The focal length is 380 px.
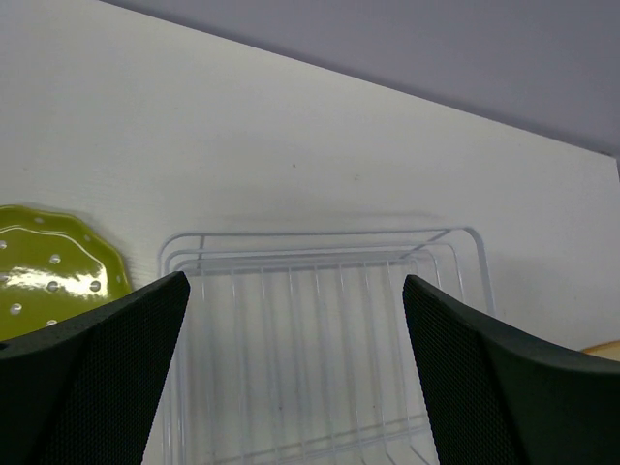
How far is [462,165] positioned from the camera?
0.544 metres

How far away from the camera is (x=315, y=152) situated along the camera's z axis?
466 mm

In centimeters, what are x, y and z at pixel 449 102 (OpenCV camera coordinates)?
(21.1, -19.8, 56.2)

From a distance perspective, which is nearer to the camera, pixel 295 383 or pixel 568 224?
pixel 295 383

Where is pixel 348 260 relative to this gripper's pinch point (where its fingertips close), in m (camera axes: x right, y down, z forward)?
(0.053, 0.012, 0.300)

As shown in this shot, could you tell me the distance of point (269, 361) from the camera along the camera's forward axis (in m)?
0.393

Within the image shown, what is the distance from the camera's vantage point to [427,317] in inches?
4.64

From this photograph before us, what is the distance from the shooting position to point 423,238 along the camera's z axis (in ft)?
1.623

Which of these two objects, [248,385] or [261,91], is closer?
[248,385]

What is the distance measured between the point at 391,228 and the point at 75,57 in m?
0.401

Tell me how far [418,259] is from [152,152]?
0.339 metres

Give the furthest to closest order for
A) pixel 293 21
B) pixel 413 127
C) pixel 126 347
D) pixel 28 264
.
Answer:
1. pixel 413 127
2. pixel 293 21
3. pixel 28 264
4. pixel 126 347

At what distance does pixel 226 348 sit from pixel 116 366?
29.8 centimetres

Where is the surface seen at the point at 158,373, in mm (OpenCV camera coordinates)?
(-49, 45, 123)

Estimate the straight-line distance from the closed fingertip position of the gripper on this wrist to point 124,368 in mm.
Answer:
68

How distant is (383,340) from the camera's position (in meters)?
0.443

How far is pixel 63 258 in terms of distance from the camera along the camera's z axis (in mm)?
342

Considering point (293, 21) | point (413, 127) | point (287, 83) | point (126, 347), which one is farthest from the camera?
point (413, 127)

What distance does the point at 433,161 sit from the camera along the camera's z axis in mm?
527

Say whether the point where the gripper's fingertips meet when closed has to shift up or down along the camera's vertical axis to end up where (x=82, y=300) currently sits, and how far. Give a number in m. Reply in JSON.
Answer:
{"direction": "down", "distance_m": 0.042}

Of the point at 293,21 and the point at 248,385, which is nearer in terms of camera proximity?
the point at 248,385

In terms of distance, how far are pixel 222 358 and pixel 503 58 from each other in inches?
19.18

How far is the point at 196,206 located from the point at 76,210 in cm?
11.2

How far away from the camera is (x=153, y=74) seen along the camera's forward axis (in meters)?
0.416

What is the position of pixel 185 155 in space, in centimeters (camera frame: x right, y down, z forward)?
(-13.3, -8.6, 40.9)

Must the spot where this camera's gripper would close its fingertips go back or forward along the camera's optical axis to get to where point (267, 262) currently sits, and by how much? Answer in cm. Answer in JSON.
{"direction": "forward", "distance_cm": 26.6}

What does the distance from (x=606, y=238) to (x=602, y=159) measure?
14.7 cm
